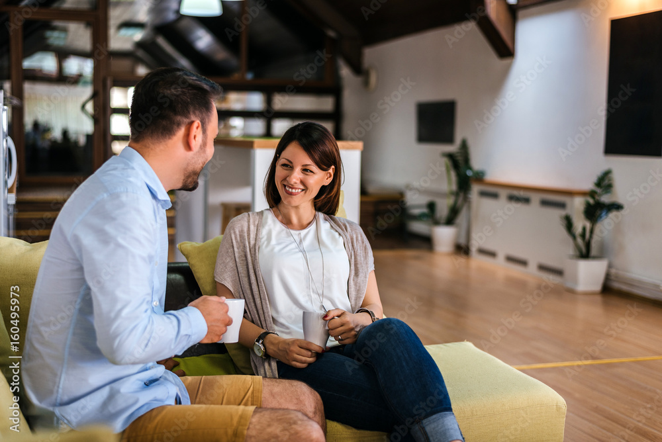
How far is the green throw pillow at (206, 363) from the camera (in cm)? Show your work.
Edge pixels: (172, 370), (235, 367)
True size ~ 19.9 cm
Size in the image = sqrt((235 - 172)**2 + (370 - 367)**2) = 63 px
Focal length ~ 620 px
Depth = focal length * true size / size in the image = 620 * 19.9 / 63 = 195.8 cm
